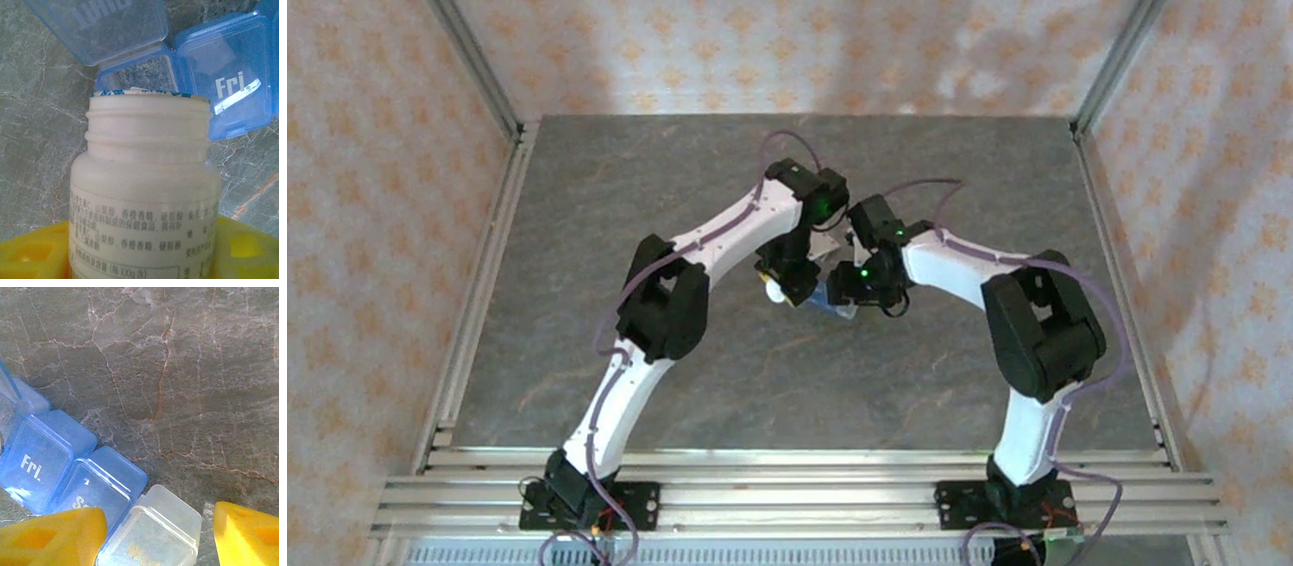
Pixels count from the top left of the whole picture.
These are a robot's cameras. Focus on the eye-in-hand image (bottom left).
Operator question: is the pill box at <40, 458> to the gripper's left in this view? Yes or no?
Yes.

Where along the depth axis is the pill box at <40, 458>, counting from the camera? Answer in cm. Number only.
9.0

